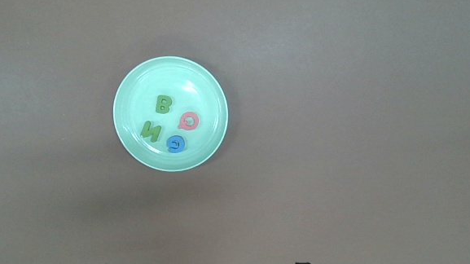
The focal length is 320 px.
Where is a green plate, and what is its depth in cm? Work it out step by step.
Position in the image: (135, 132)
Endpoints: (129, 72), (211, 155)
Span in pixels = √((211 − 129)² + (155 − 72)²) = 117 px
True span ≈ 19.8 cm
Depth = focal length × true span / span in pixels = 320 × 19.8 / 117 = 54.2 cm
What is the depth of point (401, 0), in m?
0.530
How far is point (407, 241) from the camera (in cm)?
62.5
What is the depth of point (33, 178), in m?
0.590
